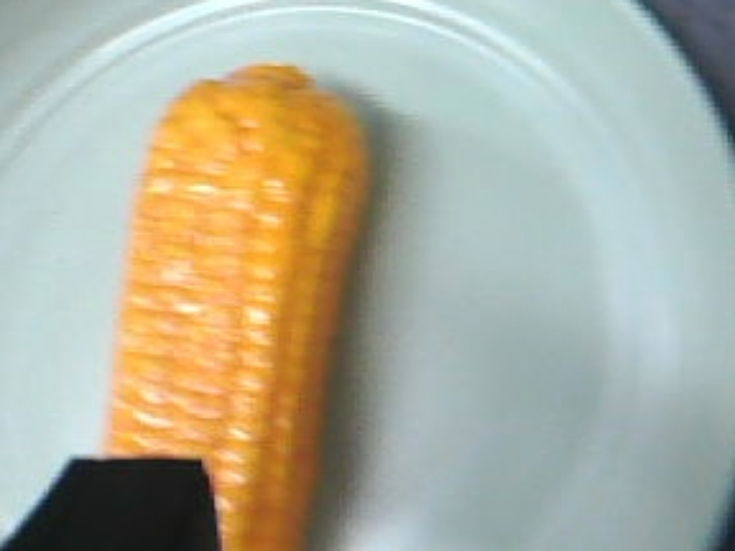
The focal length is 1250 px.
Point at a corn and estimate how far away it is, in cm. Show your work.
Location: (256, 164)
Edge pixels: (113, 402), (317, 437)
Size in the image = √((317 − 113)² + (437 − 402)²) = 207 px
True size ≈ 3.8 cm
Distance = focal length × true size / size in the image = 1250 × 3.8 / 207 = 22.9 cm
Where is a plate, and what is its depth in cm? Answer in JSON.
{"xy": [552, 355], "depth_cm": 25.9}
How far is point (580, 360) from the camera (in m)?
0.258
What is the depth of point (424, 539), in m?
0.255
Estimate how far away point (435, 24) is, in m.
0.271
